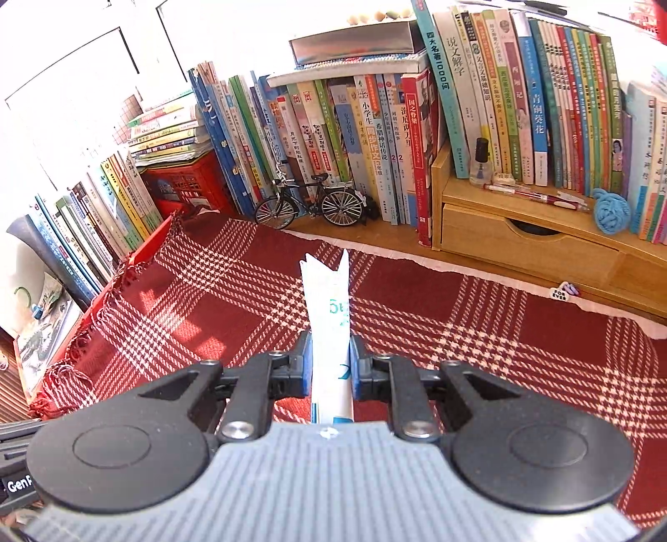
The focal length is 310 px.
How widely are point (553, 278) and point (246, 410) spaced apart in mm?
402

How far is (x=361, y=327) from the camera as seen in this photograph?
35.2cm

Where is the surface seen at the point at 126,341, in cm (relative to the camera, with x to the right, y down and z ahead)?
(-32.8, 12.3, 41.6)

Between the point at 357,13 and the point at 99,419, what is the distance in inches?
18.84

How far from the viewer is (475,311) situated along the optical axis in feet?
1.072

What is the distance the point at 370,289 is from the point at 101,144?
75.4 cm

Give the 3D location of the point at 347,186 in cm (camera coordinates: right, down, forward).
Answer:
(2.6, -11.4, 43.9)

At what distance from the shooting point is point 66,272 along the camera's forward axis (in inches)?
16.69

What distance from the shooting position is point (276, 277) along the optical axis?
1.428ft

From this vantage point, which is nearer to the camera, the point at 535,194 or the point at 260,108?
the point at 535,194

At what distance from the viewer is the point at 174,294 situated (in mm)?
461

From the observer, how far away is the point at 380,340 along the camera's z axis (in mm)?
335

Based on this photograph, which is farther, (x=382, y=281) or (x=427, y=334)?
(x=382, y=281)

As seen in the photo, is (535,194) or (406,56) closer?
(406,56)

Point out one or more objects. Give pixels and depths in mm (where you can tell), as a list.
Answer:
- clear bottle (480, 167)
- small model bicycle (311, 204): 511 mm
- wooden drawer stand (521, 242): 320 mm
- blue yarn ball (611, 211)
- red pen (534, 194): 305 mm

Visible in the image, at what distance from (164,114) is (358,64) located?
0.374 m

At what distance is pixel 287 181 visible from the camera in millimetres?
436

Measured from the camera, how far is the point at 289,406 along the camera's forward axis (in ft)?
0.987
